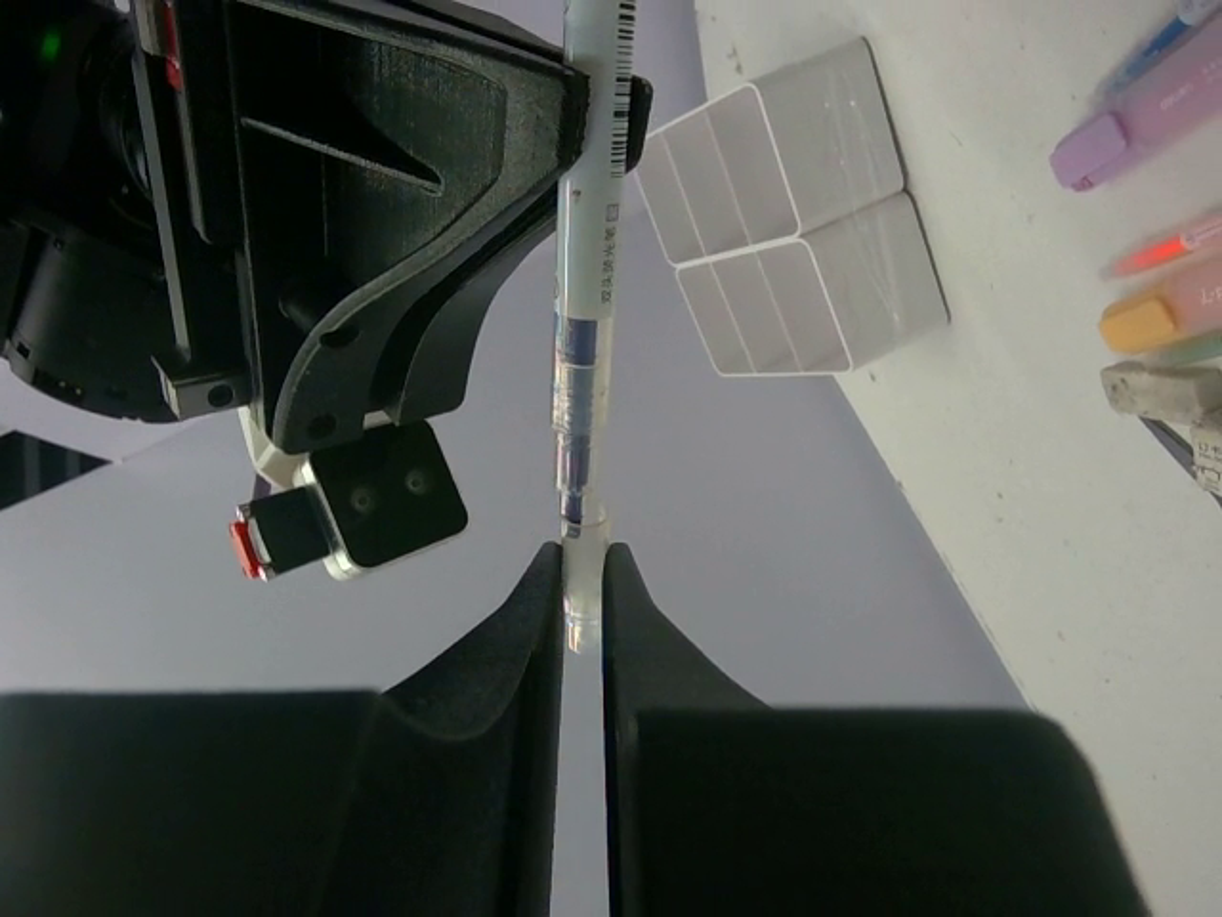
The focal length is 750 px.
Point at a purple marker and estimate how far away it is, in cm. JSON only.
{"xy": [1177, 96], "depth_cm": 23.3}
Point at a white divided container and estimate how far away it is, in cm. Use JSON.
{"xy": [825, 300], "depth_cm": 51.2}
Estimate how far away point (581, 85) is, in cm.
9.8
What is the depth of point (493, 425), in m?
0.921
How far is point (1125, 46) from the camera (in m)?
0.256
